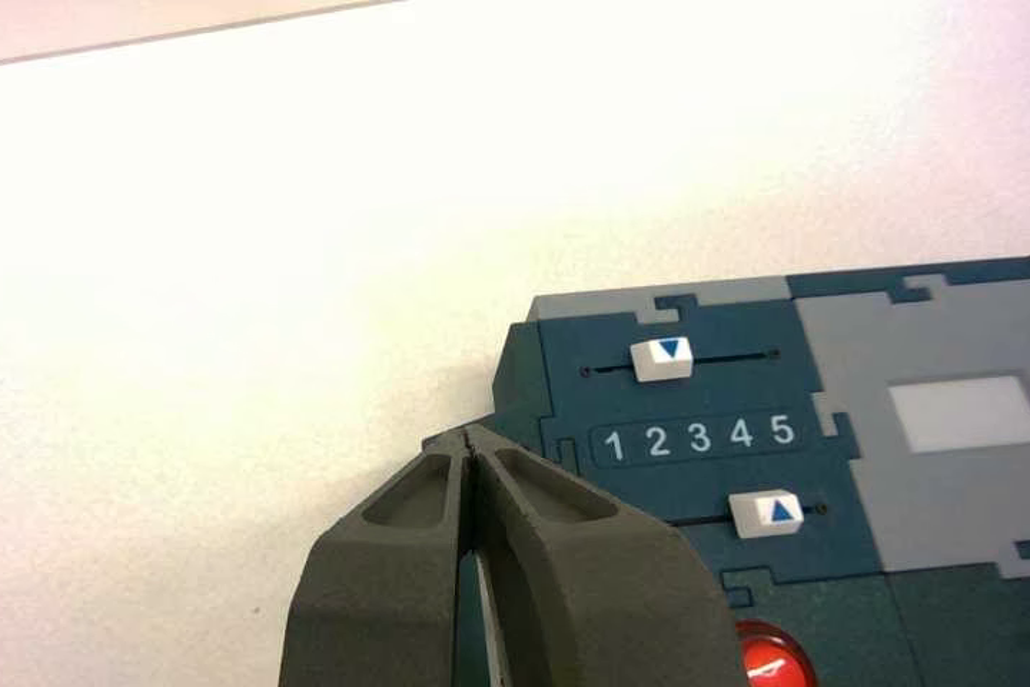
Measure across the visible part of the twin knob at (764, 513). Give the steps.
True span ~ 2.1 cm
Edges: (733, 517), (801, 510)
Span in pixels = sqrt((801 - 733)**2 + (517 - 510)**2) = 68 px
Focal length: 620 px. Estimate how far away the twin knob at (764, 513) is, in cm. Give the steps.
Depth = focal length * true span / span in pixels = 620 * 2.1 / 68 = 19.1 cm
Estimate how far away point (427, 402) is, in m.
0.314
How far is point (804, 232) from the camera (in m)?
0.348
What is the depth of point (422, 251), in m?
0.345
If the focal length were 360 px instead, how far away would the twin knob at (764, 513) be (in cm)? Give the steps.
Depth = focal length * true span / span in pixels = 360 * 2.1 / 68 = 11.1 cm
